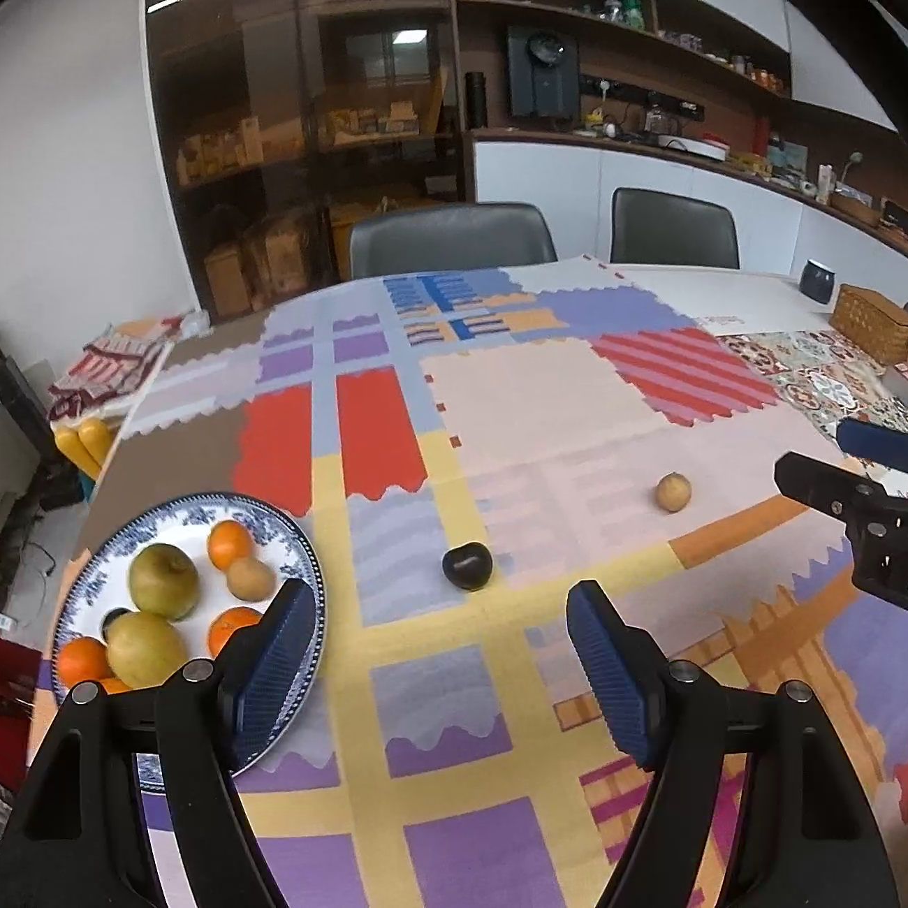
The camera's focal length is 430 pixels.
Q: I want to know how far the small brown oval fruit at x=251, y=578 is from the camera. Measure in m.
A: 0.230 m.
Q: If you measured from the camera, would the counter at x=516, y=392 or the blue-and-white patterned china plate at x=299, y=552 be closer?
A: The blue-and-white patterned china plate.
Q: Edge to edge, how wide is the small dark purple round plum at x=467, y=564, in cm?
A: 2.7 cm.
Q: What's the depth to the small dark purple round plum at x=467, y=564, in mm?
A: 232 mm.
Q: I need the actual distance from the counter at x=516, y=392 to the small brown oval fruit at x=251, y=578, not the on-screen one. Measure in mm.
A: 272 mm.
